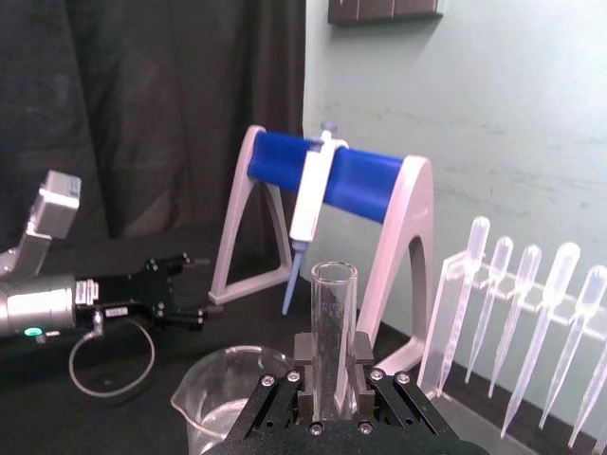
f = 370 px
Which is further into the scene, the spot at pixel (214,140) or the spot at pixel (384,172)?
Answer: It would be the spot at pixel (214,140).
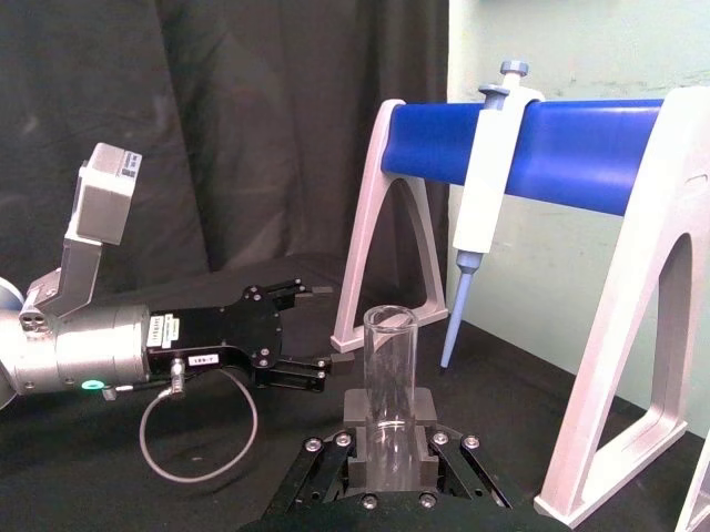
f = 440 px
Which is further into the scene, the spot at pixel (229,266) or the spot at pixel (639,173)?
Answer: It would be the spot at pixel (229,266).
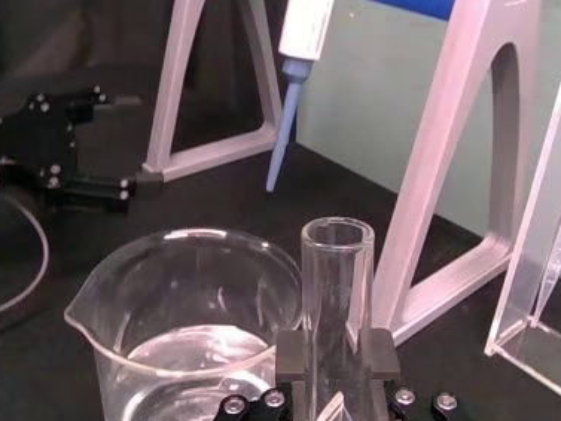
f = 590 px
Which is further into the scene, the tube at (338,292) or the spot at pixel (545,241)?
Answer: It would be the spot at pixel (545,241).
